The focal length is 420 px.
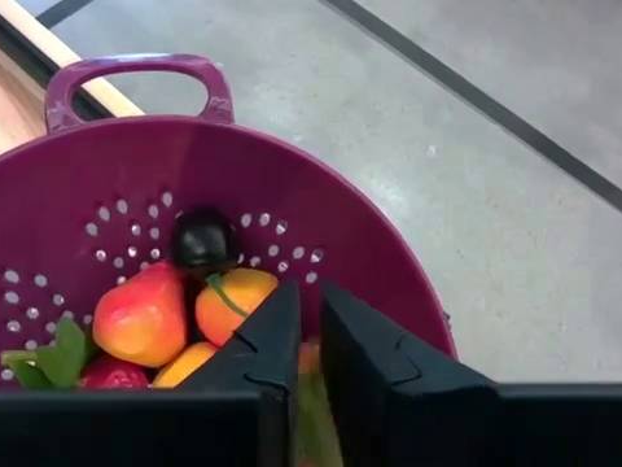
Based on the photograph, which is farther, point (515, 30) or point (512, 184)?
point (515, 30)

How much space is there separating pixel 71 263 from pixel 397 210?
47.49 inches

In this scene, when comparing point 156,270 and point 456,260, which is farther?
point 456,260

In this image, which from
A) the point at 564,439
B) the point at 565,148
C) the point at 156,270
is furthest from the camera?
the point at 565,148

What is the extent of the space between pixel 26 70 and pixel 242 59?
3.793ft

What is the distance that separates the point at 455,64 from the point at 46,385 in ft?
5.456

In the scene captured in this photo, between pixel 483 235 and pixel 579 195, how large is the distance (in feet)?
1.226

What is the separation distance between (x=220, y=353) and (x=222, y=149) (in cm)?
7.3

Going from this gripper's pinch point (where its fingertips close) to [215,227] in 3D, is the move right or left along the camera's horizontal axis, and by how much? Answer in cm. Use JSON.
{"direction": "left", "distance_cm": 3.3}

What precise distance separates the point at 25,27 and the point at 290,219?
0.362m

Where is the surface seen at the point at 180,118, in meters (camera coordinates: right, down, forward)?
(-0.037, -0.033, 0.118)

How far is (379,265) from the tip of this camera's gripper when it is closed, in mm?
24

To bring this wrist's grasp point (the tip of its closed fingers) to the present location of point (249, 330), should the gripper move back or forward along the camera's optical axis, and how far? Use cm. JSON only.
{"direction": "back", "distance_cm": 3.3}

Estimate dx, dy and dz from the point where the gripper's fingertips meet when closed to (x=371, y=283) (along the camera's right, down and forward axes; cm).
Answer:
(1.6, -0.3, 1.8)

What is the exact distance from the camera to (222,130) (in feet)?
0.391

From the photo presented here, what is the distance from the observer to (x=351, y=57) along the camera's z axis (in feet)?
4.838

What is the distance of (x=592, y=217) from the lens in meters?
1.386

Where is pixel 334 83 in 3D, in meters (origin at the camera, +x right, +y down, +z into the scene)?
(0.078, -0.501, 1.426)

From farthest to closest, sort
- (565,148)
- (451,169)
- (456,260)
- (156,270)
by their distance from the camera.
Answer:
(565,148) → (451,169) → (456,260) → (156,270)

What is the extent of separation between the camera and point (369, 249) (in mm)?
124

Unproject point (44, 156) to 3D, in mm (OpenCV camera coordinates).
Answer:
(-74, -21, 112)

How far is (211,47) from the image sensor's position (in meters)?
1.410

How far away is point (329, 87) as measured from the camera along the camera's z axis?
141.6 cm

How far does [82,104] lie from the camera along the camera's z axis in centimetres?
33.0

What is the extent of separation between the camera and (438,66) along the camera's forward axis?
59.78 inches

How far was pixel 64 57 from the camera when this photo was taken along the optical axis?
0.342m

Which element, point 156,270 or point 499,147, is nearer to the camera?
point 156,270
